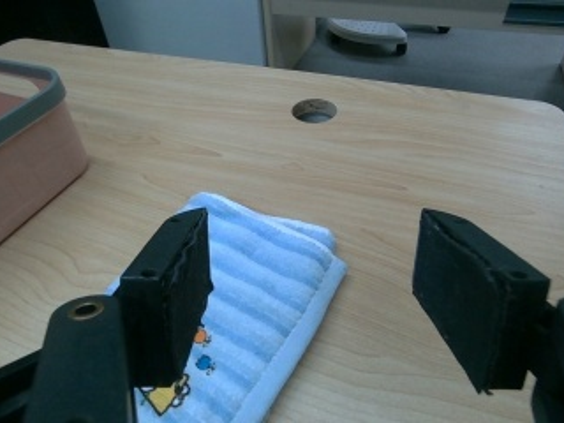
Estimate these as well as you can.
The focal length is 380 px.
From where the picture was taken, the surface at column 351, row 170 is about 34.3cm away.
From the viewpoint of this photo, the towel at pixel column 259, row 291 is 23.9cm away.
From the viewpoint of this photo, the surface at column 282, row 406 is 20.8cm away.
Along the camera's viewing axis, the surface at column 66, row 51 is 57.5cm out.
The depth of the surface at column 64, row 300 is 26.4cm.
